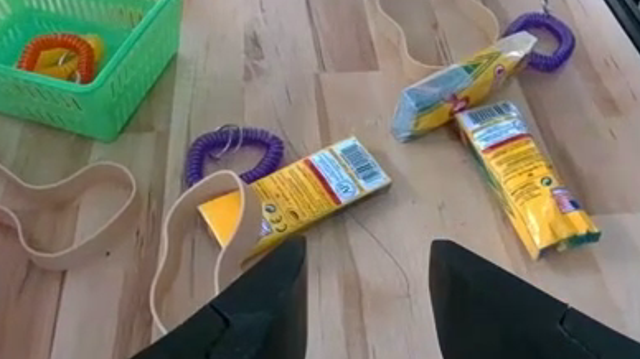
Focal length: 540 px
The point at x=367, y=45 is how far from the camera? [centimeters] Answer: around 36.6 cm
Who's farther from the camera here, the point at x=286, y=252 or the point at x=576, y=74? Answer: the point at x=576, y=74
Tell me if the point at x=131, y=7 is nearer to the camera than 63 cm. Answer: yep
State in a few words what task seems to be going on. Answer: Sorting small items into a container
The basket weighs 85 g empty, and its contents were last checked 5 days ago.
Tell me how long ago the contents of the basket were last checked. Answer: 5 days ago
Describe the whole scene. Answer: Several small printed packs, tan rubber bands and coiled plastic wristbands are spread over a wooden surface. A green basket with a few items inside sits at the upper left. Two black gripper fingers reach in from the bottom edge.
Checking: how far is the yellow crayon box at x=305, y=186 from my camera right now? [centimeters] Answer: around 27.8 cm
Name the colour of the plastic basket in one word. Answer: Green
